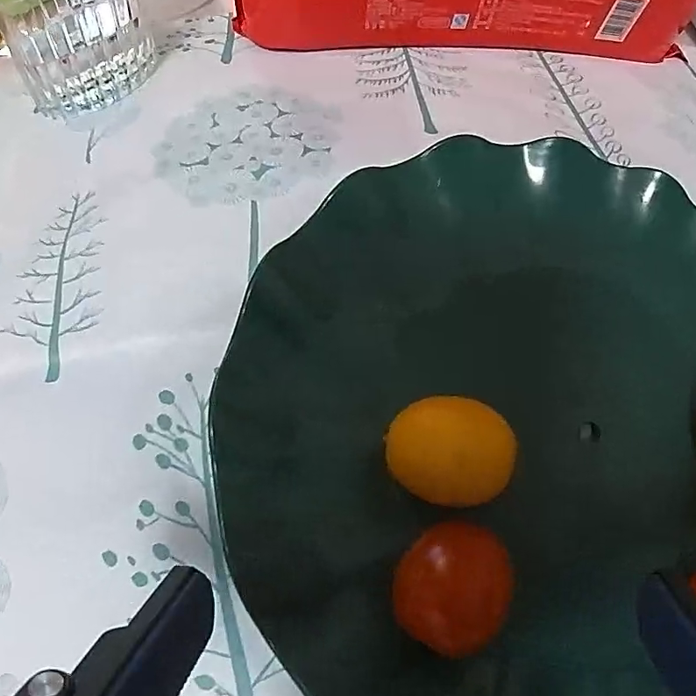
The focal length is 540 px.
**To move the small orange fruit seen at (x=449, y=450) onto the spot where the larger tomato seen at (x=454, y=580) is, which way and how far in camera left/right, up/down and forward/back? [metres]**
0.001 right, then 0.033 down, then 0.010 back

**Is the small orange fruit seen at (x=449, y=450) too broad to fit between fingers with a 0.077 m opening?**
no

